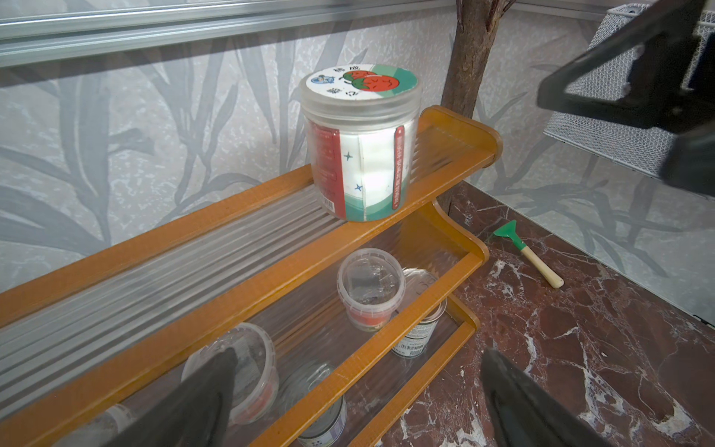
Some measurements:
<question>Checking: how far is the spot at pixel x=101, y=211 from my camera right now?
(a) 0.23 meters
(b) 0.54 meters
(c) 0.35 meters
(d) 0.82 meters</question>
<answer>(c)</answer>
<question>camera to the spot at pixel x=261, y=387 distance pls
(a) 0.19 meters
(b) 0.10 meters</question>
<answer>(a)</answer>
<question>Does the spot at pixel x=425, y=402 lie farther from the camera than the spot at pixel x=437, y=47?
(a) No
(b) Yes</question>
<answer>(a)</answer>
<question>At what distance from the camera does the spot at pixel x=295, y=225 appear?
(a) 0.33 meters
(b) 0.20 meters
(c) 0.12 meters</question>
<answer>(b)</answer>
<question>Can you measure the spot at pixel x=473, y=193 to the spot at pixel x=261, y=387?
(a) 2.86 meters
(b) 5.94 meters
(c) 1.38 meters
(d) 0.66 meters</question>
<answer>(d)</answer>
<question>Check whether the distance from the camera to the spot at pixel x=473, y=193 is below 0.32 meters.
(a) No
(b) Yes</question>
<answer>(a)</answer>
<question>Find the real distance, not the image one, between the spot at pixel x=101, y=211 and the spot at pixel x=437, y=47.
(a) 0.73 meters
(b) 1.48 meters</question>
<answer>(a)</answer>
